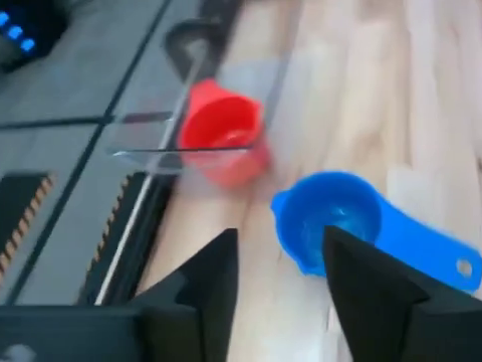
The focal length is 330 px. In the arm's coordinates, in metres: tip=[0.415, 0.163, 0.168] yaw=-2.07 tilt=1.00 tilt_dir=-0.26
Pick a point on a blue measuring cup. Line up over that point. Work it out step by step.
Blue measuring cup: pixel (331, 215)
Spot straight below the gripper: (344, 333)
Offset right in the picture ~ 0.006 m, ignoring height (the point only appears left of the landing spot because of the viewpoint)
Offset up in the picture ~ 0.092 m
Picture right, in the arm's axes = (cos(yaw), sin(yaw)) = (cos(-2.07), sin(-2.07)) = (-0.479, -0.878)
Picture up, in the arm's axes = (-sin(yaw), cos(yaw)) = (0.878, -0.479)
Move = offset right * picture right + offset up * picture up = 0.006 * (-0.479, -0.878) + 0.092 * (0.878, -0.479) = (0.078, -0.049) m
New position = tip + move = (0.415, 0.163) + (0.078, -0.049) = (0.493, 0.114) m
Distance to move = sqrt(0.078**2 + (-0.049)**2) = 0.092 m
Lined up before the move (within 0.02 m)? 0.092 >= 0.02, so no
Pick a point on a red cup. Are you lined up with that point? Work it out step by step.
Red cup: pixel (218, 129)
Spot straight below the gripper: (344, 333)
Offset right in the picture ~ -0.092 m
Offset up in the picture ~ 0.198 m
Picture right, in the arm's axes = (cos(yaw), sin(yaw)) = (cos(-2.07), sin(-2.07)) = (-0.479, -0.878)
Picture up, in the arm's axes = (-sin(yaw), cos(yaw)) = (0.878, -0.479)
Move = offset right * picture right + offset up * picture up = -0.092 * (-0.479, -0.878) + 0.198 * (0.878, -0.479) = (0.218, -0.014) m
New position = tip + move = (0.415, 0.163) + (0.218, -0.014) = (0.633, 0.149) m
Distance to move = sqrt(0.218**2 + (-0.014)**2) = 0.218 m
Lined up (within 0.02 m)? 0.218 >= 0.02, so no
